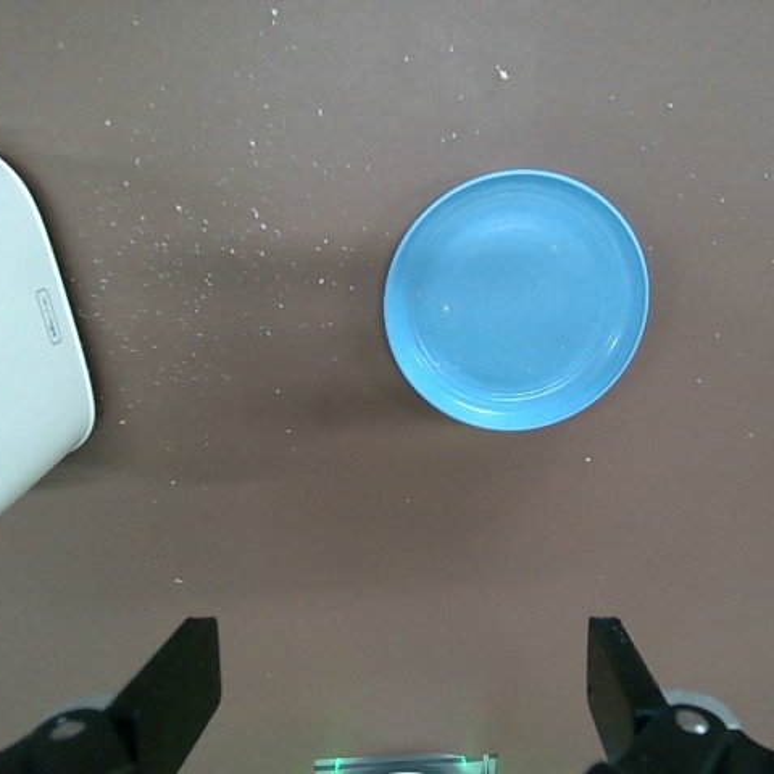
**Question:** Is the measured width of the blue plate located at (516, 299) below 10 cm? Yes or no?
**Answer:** no

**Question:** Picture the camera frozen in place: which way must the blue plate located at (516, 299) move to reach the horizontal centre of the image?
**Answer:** left

